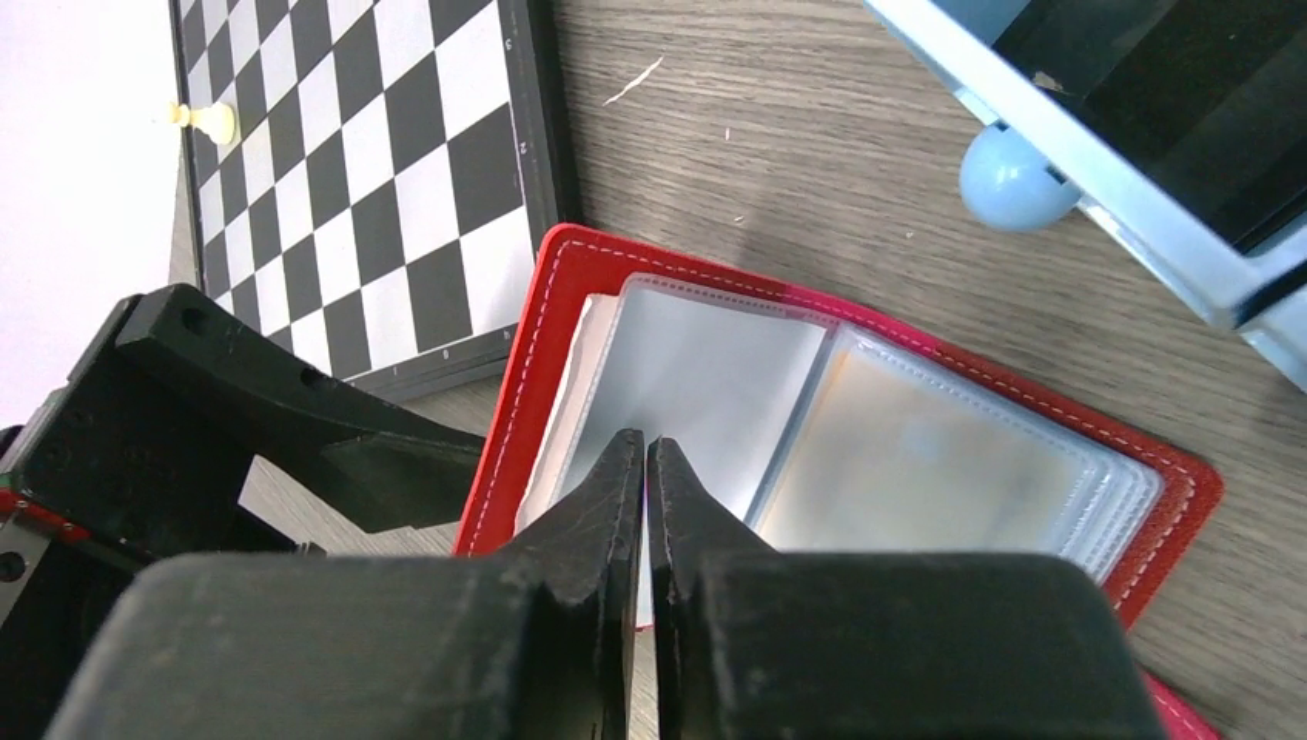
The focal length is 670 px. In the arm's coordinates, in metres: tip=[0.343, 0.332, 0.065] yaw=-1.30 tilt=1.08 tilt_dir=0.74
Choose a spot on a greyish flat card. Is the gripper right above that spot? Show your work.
Greyish flat card: pixel (925, 464)
Spot straight below the gripper: (754, 435)
Offset right in the image ≈ 0.050 m
Offset up in the image ≈ -0.003 m
Image right, in the arm's axes = (cos(yaw), sin(yaw)) = (cos(-1.30), sin(-1.30)) = (0.267, -0.964)
Image up, in the arm's axes = (-sin(yaw), cos(yaw)) = (0.964, 0.267)
Move = offset right × image right + offset up × image up = 0.050 × (0.267, -0.964) + (-0.003) × (0.964, 0.267) = (0.010, -0.049) m
Goal = tip + move = (0.343, 0.332) + (0.010, -0.049) = (0.353, 0.283) m
Distance to move = √(0.010² + (-0.049)²) = 0.050 m
Lined up (within 0.02 m)? 0.050 ≥ 0.02, so no
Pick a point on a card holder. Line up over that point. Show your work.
Card holder: pixel (541, 355)
Spot straight below the gripper: (754, 435)
Offset right in the image ≈ -0.008 m
Offset up in the image ≈ 0.020 m
Image right, in the arm's axes = (cos(yaw), sin(yaw)) = (cos(-1.30), sin(-1.30)) = (0.267, -0.964)
Image up, in the arm's axes = (-sin(yaw), cos(yaw)) = (0.964, 0.267)
Move = offset right × image right + offset up × image up = -0.008 × (0.267, -0.964) + 0.020 × (0.964, 0.267) = (0.017, 0.013) m
Goal = tip + move = (0.343, 0.332) + (0.017, 0.013) = (0.360, 0.345) m
Distance to move = √(0.017² + 0.013²) = 0.021 m
Lined up already (within 0.02 m)? 0.021 ≥ 0.02, so no
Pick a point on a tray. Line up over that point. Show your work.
Tray: pixel (1079, 139)
Spot straight below the gripper: (754, 435)
Offset right in the image ≈ 0.088 m
Offset up in the image ≈ 0.040 m
Image right, in the arm's axes = (cos(yaw), sin(yaw)) = (cos(-1.30), sin(-1.30)) = (0.267, -0.964)
Image up, in the arm's axes = (-sin(yaw), cos(yaw)) = (0.964, 0.267)
Move = offset right × image right + offset up × image up = 0.088 × (0.267, -0.964) + 0.040 × (0.964, 0.267) = (0.062, -0.074) m
Goal = tip + move = (0.343, 0.332) + (0.062, -0.074) = (0.405, 0.258) m
Distance to move = √(0.062² + (-0.074)²) = 0.097 m
Lined up already (within 0.02 m)? 0.097 ≥ 0.02, so no
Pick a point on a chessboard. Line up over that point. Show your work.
Chessboard: pixel (355, 171)
Spot straight below the gripper: (754, 435)
Offset right in the image ≈ -0.176 m
Offset up in the image ≈ 0.103 m
Image right, in the arm's axes = (cos(yaw), sin(yaw)) = (cos(-1.30), sin(-1.30)) = (0.267, -0.964)
Image up, in the arm's axes = (-sin(yaw), cos(yaw)) = (0.964, 0.267)
Move = offset right × image right + offset up × image up = -0.176 × (0.267, -0.964) + 0.103 × (0.964, 0.267) = (0.052, 0.197) m
Goal = tip + move = (0.343, 0.332) + (0.052, 0.197) = (0.395, 0.529) m
Distance to move = √(0.052² + 0.197²) = 0.204 m
Lined up already (within 0.02 m)? 0.204 ≥ 0.02, so no
